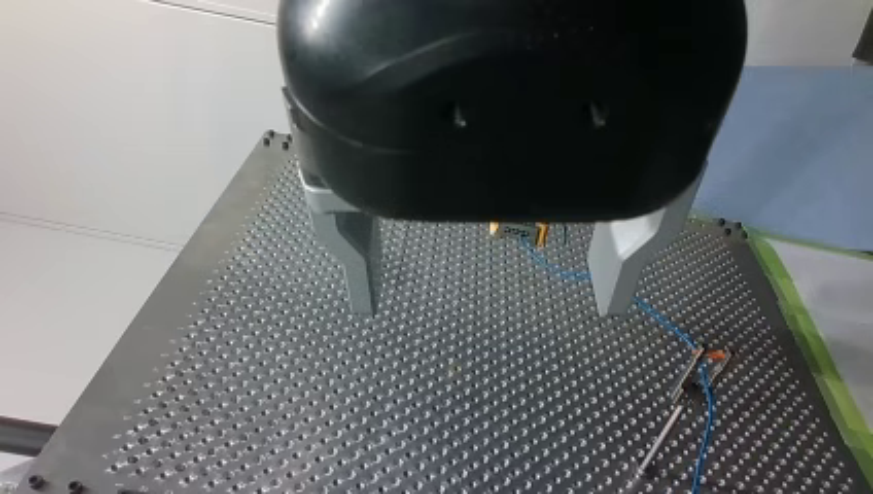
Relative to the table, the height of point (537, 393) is 0.0 inches.
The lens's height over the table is 19.0 inches.
